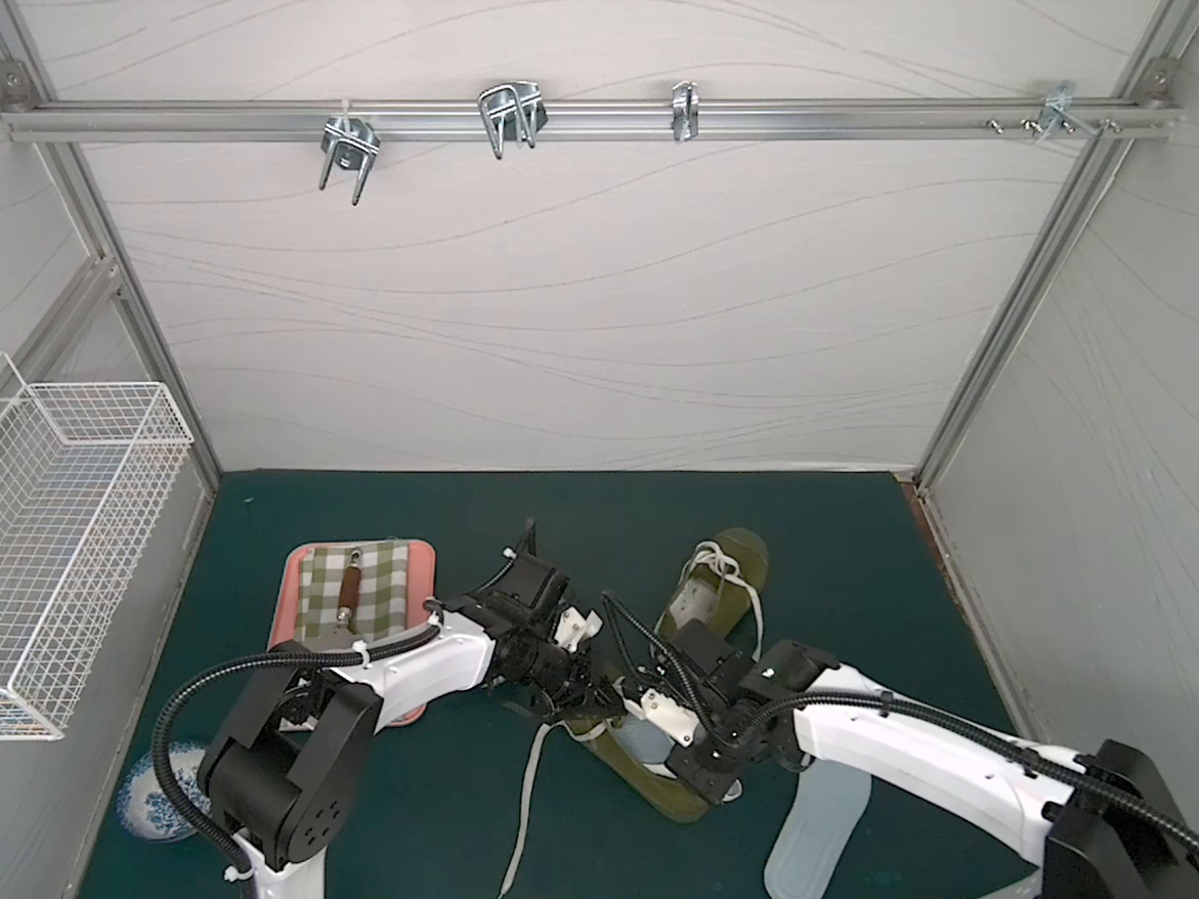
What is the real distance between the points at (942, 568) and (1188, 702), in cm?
38.2
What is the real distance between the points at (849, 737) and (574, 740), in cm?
41.3
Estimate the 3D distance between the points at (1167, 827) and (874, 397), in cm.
86.9
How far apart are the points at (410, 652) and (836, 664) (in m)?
0.339
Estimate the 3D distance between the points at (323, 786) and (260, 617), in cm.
61.2
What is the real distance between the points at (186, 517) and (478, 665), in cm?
76.2
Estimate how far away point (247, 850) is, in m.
0.532
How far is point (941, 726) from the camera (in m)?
0.518
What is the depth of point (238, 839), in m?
0.533
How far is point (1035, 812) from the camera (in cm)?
45.1
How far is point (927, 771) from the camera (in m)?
0.509
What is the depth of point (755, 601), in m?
1.041
